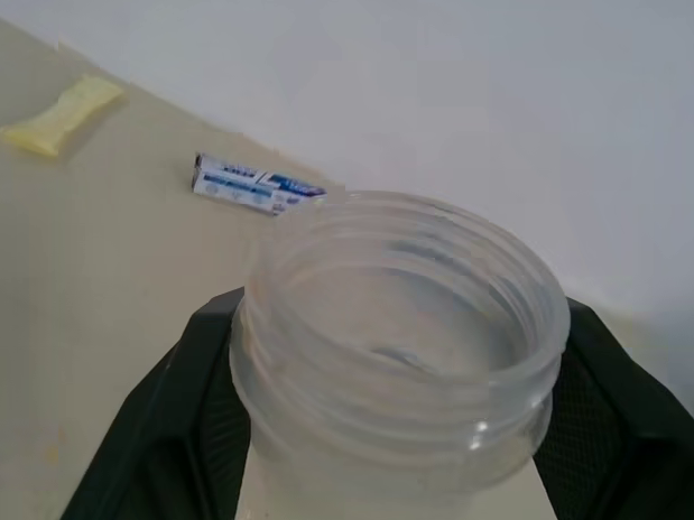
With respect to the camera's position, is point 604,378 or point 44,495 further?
point 44,495

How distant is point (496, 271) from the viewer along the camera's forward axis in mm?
83

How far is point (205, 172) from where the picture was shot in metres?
0.480

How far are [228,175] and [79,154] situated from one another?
0.150 meters

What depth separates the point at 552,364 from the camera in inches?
2.76

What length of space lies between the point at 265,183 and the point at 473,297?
0.447m

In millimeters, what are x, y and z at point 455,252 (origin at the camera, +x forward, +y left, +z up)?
(85, -21, 1)

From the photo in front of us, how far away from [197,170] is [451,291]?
447 millimetres

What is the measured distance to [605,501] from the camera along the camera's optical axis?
0.214 feet

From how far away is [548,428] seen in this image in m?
0.075

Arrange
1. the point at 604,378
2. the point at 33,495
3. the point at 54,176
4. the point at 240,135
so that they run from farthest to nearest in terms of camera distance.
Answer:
the point at 240,135 > the point at 54,176 > the point at 33,495 > the point at 604,378

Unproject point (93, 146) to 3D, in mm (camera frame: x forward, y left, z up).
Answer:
(467, 273, 123)

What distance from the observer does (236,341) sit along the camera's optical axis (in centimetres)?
7.1

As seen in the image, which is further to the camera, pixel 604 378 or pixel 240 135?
pixel 240 135

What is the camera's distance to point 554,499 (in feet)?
0.244

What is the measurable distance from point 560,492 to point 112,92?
668 mm

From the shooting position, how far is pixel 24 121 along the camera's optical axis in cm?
43.9
